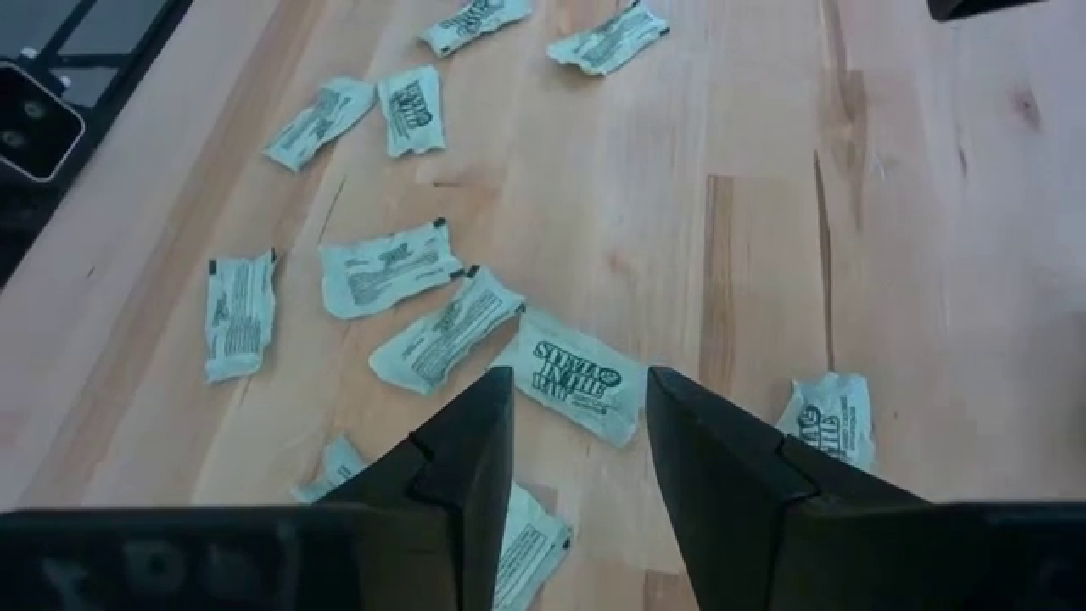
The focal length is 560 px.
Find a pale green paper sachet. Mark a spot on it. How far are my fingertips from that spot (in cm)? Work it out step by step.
Where the fingertips would meet: at (593, 396), depth ≈ 10.9 cm
Pale green paper sachet: at (382, 270), depth ≈ 22.9 cm
Forward = object depth - fingertip depth = 22.9 - 10.9 = 12.0 cm
Right of the fingertips ≈ -7.6 cm
Down from the fingertips ≈ -3.2 cm
Total distance = √(forward² + right² + down²) = √(12.0² + (-7.6)² + (-3.2)²) = 14.6 cm
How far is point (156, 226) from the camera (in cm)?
26.2
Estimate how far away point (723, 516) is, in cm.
7.7
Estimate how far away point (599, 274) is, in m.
0.220
